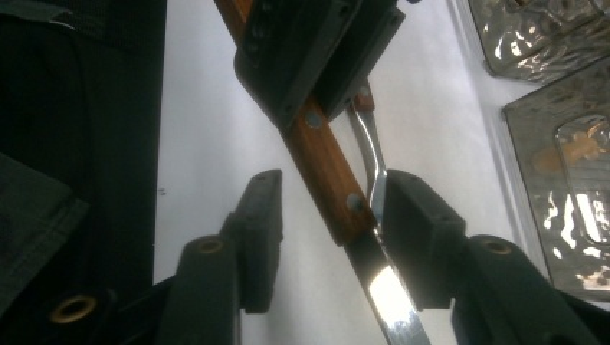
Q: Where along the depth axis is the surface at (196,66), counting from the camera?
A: 153 mm
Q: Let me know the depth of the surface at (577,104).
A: 207 mm
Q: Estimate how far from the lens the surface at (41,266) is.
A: 150 mm
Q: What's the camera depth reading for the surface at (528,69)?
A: 258 mm
